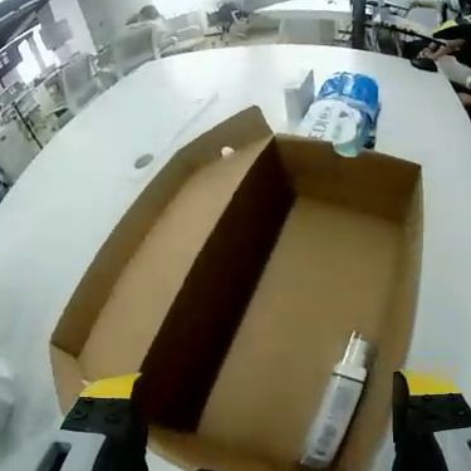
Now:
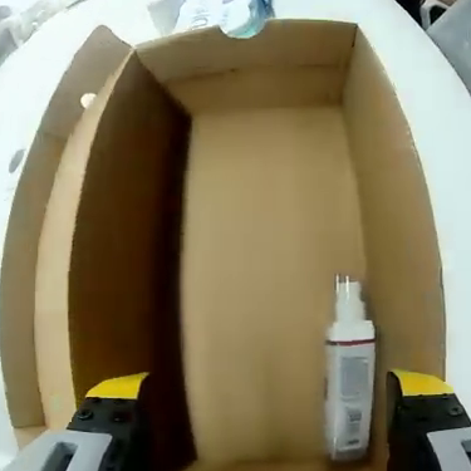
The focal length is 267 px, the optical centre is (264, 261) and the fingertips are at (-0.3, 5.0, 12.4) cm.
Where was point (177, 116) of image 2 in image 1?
[285, 192]
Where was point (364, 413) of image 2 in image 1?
[338, 432]
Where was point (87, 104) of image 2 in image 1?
[225, 155]
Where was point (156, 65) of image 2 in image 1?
[283, 153]
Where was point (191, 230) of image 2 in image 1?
[266, 278]
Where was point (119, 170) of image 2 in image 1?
[243, 216]
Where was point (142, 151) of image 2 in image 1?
[258, 209]
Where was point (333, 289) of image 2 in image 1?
[348, 340]
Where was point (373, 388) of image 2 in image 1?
[351, 421]
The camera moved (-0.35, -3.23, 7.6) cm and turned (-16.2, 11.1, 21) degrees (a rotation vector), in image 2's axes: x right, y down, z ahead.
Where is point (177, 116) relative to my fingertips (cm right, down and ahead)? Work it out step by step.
Match in image 1: (285, 192)
Lens distortion: too large to triangulate
Depth by eye: about 19.2 cm
Right of the camera: about -7.3 cm
Down from the camera: about -12.2 cm
Offset = (right, down, depth) - fingertips = (-7.3, -12.2, 19.2) - (-0.3, 5.0, 12.4) = (-7.0, -17.2, 6.8) cm
If I closed now, would that point be between the fingertips? no
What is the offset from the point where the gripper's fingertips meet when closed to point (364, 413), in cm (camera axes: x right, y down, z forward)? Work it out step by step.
Match in image 1: (338, 432)
Lens distortion: large, but it mostly cancels out here
With the camera's turn undone = (338, 432) rotated by (16.2, -11.1, -21) degrees = (315, 314)
Parallax in y = 314 - 413 = -99 px
Pixels from centre = 314 - 261 = 53 px
Depth = (focal length * move down - pixels from centre * move ahead) / parallax = (267 * (-3.23) - 53 * 7.6) / (-99) = (-862.41 - 402.8) / (-99) = -1265.21 / (-99) = 12.8 cm
Right of the camera: about 5.8 cm
Down from the camera: about 8.9 cm
Offset = (right, down, depth) - fingertips = (5.8, 8.9, 12.8) - (-0.3, 5.0, 12.4) = (6.1, 3.9, 0.4) cm
If I closed now, would that point be between the fingertips? no
